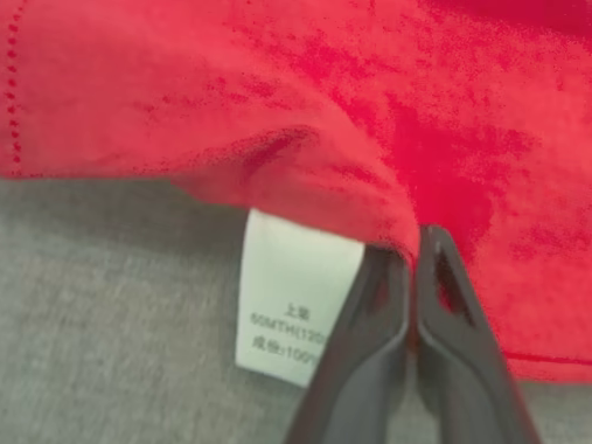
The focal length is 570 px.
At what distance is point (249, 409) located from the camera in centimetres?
12.0

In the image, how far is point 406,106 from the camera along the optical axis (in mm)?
140

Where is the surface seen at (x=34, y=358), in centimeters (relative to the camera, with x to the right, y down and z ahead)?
(-4.9, 2.6, 11.8)

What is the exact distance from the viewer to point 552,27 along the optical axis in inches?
5.90

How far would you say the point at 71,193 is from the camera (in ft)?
0.43

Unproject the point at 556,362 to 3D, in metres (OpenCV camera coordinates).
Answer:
(0.058, 0.032, 0.121)

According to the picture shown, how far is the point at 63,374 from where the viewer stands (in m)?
0.12

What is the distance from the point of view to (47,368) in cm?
11.7

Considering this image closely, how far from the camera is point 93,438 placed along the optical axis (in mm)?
114

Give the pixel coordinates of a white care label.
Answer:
(285,293)

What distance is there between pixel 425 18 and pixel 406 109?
0.099 ft

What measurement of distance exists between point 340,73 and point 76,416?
0.09 meters

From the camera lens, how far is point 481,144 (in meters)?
0.14

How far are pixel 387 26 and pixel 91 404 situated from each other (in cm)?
11.0
